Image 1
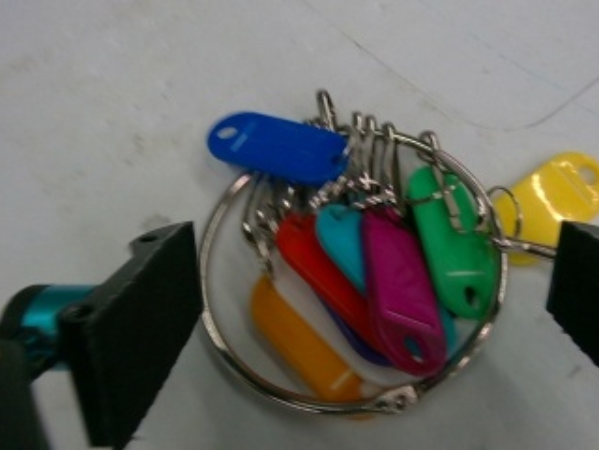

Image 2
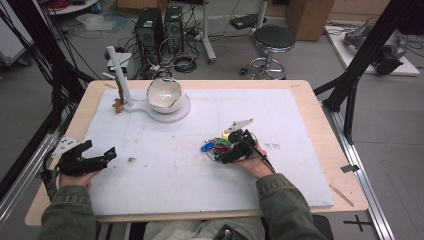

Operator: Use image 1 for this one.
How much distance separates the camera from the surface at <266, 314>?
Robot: about 0.110 m
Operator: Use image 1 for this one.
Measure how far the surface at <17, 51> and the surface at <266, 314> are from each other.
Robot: about 0.152 m
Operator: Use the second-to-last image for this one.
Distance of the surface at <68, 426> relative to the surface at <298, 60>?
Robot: about 0.134 m
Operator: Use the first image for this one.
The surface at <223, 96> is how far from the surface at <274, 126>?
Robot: about 0.035 m
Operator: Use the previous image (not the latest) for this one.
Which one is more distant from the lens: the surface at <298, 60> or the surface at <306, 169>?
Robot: the surface at <298, 60>
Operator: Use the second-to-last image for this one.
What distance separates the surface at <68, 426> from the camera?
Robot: about 0.099 m
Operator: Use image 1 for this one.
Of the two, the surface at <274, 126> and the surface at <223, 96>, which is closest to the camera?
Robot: the surface at <274, 126>
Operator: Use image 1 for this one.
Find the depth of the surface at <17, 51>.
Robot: about 0.171 m
